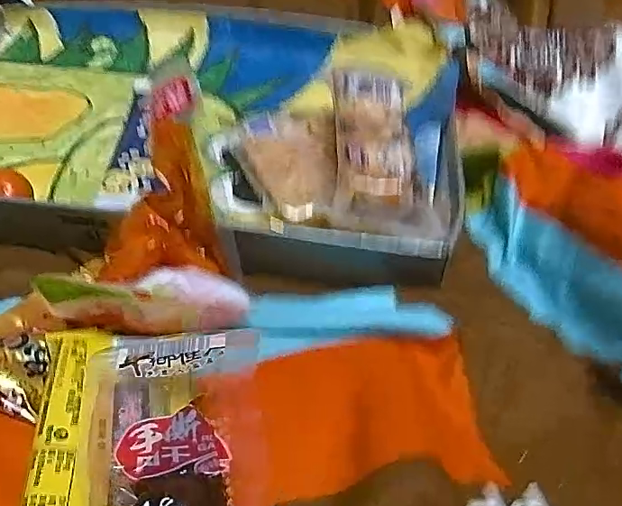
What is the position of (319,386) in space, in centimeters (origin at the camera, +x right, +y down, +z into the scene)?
(0.3, 4.5, 22.6)

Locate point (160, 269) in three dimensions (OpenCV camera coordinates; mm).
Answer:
(-56, 6, 249)

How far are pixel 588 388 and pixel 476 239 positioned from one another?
12.9 cm

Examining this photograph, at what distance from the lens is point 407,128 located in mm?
330

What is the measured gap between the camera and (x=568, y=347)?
0.263 m

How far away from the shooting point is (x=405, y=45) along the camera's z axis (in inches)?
18.42

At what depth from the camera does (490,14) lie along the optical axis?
0.604 metres

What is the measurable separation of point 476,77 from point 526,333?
245 mm

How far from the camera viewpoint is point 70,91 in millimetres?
446

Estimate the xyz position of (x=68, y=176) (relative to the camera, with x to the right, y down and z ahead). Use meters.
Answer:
(-0.137, -0.047, 0.369)

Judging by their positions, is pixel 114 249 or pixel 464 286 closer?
pixel 114 249

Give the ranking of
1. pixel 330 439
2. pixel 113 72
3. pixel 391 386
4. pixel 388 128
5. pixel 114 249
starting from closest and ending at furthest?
pixel 330 439 → pixel 391 386 → pixel 114 249 → pixel 388 128 → pixel 113 72

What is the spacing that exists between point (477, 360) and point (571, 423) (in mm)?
44

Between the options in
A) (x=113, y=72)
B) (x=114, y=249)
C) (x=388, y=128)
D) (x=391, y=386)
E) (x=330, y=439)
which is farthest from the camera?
(x=113, y=72)

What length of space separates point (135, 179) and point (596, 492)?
265 millimetres

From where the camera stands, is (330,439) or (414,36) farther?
(414,36)

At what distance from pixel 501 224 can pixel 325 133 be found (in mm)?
108

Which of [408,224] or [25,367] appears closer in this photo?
[25,367]

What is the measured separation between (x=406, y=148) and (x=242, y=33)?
22.8cm

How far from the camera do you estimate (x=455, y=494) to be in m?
0.184

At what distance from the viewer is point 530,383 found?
241 mm

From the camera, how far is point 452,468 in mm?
199

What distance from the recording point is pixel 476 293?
0.302 meters
